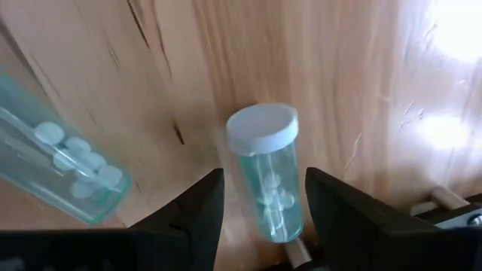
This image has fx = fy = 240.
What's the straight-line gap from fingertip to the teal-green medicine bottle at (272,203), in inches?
~0.5in.
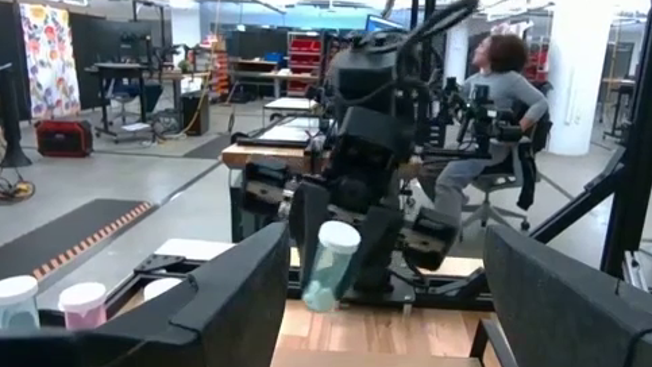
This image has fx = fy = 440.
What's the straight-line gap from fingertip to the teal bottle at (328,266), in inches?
~6.8in.
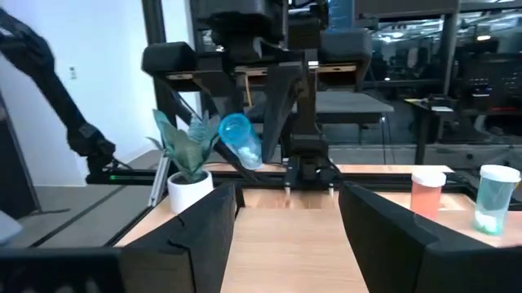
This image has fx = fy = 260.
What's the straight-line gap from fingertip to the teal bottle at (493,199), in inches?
~9.5in.
